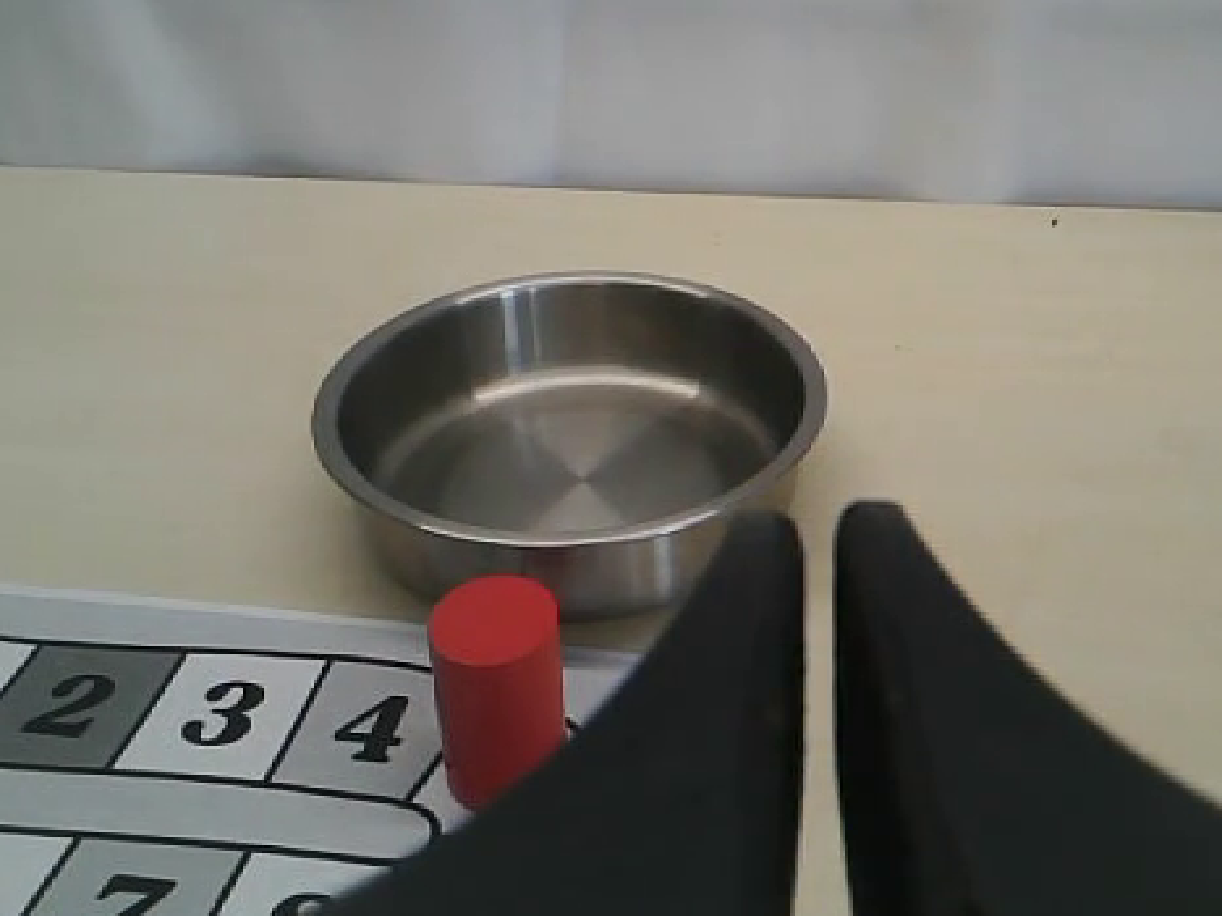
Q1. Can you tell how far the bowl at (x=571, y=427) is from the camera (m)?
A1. approximately 0.512 meters

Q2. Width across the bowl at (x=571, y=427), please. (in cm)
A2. approximately 16.3 centimeters

